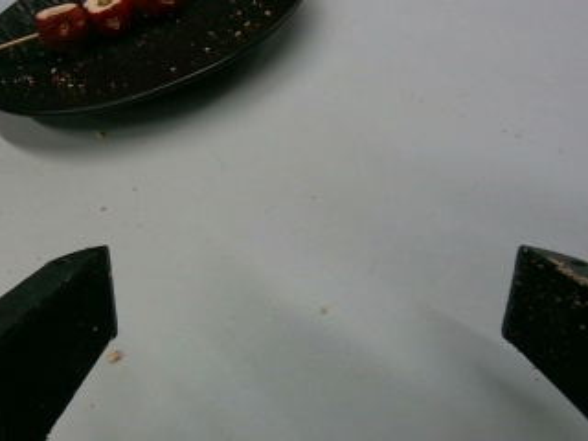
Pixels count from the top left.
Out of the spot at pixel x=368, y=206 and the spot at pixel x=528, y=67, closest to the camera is the spot at pixel x=368, y=206.
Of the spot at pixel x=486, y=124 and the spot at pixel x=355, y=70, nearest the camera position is the spot at pixel x=486, y=124.
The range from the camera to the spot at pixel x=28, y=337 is 2 inches.
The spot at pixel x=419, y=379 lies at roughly 4 inches from the camera.
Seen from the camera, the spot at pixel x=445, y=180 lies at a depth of 6 inches.
